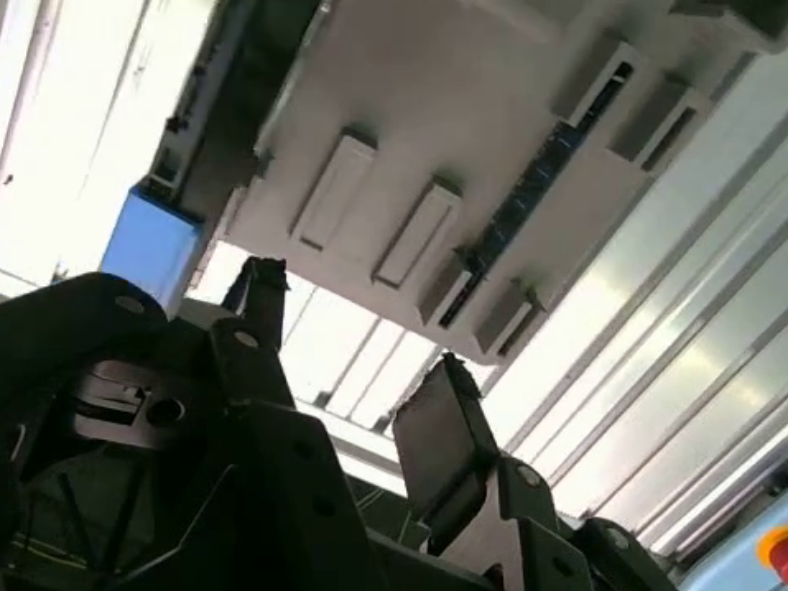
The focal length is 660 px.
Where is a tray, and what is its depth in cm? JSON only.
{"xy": [444, 124], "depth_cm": 29.4}
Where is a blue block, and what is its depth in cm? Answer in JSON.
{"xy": [150, 237], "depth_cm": 16.8}
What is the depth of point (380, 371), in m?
0.376
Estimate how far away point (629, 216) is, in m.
0.325
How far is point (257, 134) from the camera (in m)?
0.158
